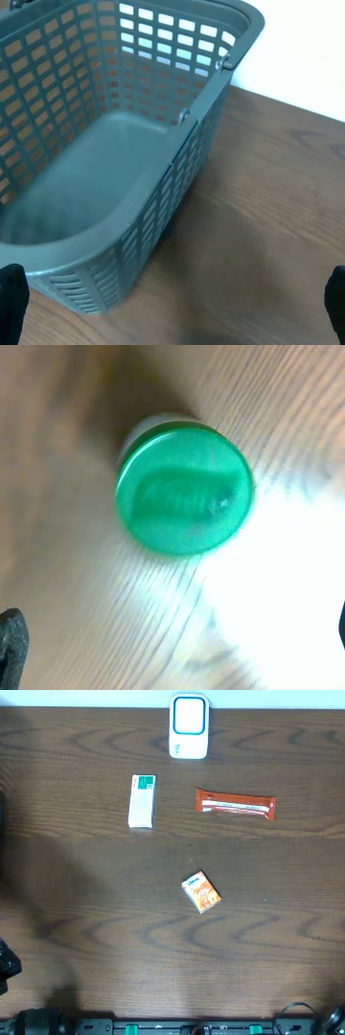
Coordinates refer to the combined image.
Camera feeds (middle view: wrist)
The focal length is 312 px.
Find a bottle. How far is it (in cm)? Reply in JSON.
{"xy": [183, 489], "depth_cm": 14.8}
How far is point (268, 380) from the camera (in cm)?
21.2
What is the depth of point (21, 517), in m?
0.230
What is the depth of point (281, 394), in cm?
21.6
